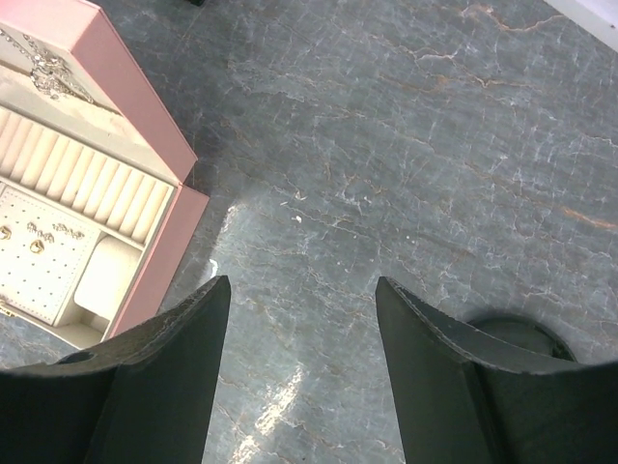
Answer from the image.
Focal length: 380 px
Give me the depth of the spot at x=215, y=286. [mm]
Looking through the camera, the spot at x=215, y=286 is about 132 mm away.
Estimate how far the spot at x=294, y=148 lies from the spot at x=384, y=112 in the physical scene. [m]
The spot at x=384, y=112 and the spot at x=294, y=148 sit about 0.106 m from each other.
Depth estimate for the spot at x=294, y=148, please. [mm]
The camera is separated from the spot at x=294, y=148 by 413 mm.
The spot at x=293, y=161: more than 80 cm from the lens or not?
no
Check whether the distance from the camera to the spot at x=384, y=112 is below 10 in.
no
